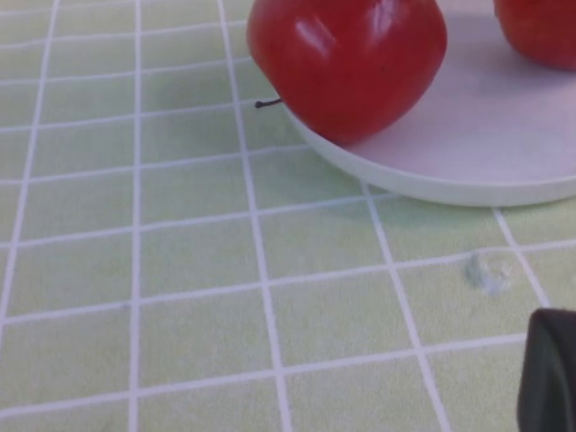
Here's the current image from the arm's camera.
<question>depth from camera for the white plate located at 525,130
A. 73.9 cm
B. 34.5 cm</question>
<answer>B. 34.5 cm</answer>
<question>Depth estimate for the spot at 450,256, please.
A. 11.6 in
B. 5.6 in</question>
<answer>A. 11.6 in</answer>
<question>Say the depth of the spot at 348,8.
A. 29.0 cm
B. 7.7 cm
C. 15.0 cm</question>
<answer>A. 29.0 cm</answer>
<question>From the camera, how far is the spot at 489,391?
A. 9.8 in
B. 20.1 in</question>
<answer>A. 9.8 in</answer>
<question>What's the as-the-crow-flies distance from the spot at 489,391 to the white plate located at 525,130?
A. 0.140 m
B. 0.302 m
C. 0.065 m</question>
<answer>A. 0.140 m</answer>
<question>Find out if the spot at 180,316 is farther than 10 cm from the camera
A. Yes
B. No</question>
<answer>A. Yes</answer>
